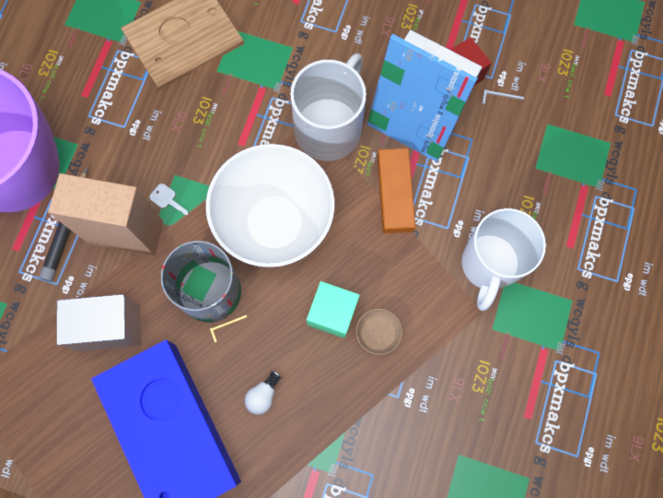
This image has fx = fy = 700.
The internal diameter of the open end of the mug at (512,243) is 7.3cm.
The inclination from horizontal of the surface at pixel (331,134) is 90 deg.
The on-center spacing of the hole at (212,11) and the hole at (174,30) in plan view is 5.5cm.
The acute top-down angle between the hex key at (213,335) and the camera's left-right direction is 22 deg.
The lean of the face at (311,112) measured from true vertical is 89 deg.
